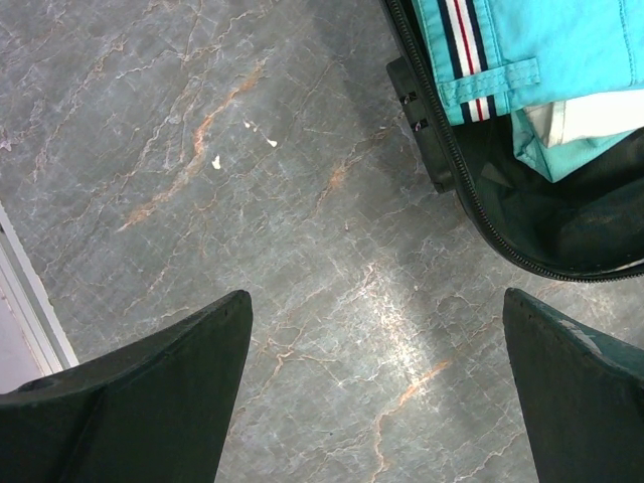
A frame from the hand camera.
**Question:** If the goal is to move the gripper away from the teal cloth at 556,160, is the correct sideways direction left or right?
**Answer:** Left.

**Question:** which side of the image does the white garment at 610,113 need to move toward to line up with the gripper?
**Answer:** Left.

